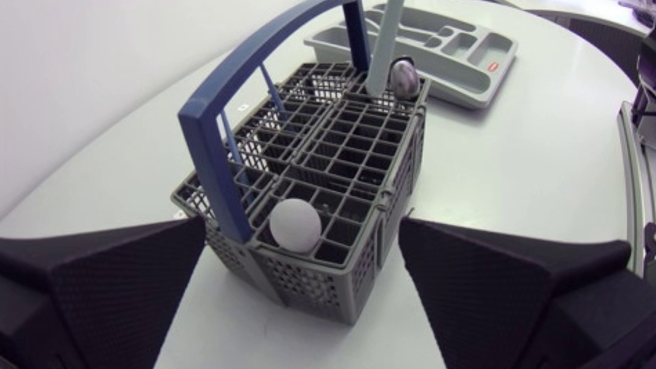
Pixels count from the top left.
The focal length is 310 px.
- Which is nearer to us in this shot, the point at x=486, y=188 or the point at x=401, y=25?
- The point at x=486, y=188
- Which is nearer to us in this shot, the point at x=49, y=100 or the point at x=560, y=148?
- The point at x=560, y=148
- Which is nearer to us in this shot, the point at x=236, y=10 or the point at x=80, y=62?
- The point at x=80, y=62
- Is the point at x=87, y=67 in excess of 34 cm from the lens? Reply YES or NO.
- YES
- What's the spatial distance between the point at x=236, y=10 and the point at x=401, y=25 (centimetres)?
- 42.8 cm
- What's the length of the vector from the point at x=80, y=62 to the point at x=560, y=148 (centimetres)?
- 84.9 cm
